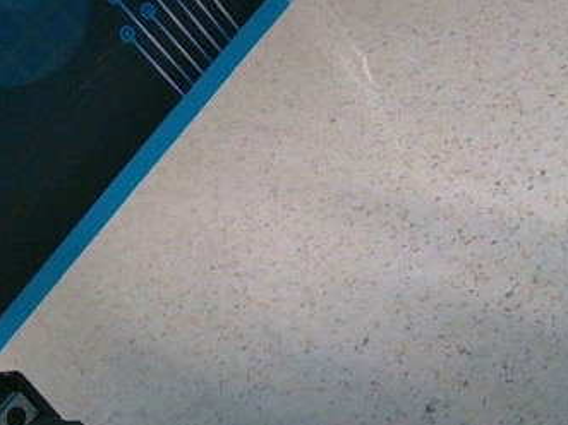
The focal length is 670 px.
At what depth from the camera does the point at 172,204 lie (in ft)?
2.09

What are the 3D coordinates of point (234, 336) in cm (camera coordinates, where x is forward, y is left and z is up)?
(45.9, 3.4, -8.6)

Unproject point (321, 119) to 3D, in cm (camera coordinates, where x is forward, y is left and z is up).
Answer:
(57.8, -3.2, 7.8)

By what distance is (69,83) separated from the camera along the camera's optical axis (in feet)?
2.42

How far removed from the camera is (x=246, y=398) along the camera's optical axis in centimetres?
41.3

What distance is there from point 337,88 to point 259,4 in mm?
317

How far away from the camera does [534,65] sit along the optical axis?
462 millimetres

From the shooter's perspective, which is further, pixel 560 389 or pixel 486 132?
pixel 486 132

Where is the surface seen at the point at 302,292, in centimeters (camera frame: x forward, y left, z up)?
(44.8, -1.2, -5.4)

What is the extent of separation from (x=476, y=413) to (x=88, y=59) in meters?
0.59

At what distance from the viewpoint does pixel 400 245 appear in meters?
0.42

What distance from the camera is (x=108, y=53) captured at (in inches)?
29.94

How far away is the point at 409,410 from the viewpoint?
1.114ft

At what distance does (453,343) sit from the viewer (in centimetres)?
35.1

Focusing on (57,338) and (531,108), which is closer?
(531,108)

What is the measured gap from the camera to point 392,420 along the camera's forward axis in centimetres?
34.1

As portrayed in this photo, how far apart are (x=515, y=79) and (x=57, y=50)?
19.08 inches

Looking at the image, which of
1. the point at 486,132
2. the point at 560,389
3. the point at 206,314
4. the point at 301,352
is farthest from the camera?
the point at 206,314

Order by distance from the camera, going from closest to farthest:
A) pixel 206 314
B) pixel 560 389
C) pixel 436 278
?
pixel 560 389
pixel 436 278
pixel 206 314

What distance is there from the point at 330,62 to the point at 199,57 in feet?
0.80

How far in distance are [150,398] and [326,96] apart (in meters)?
0.30

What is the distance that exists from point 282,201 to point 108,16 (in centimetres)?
35.8

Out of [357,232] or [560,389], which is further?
[357,232]
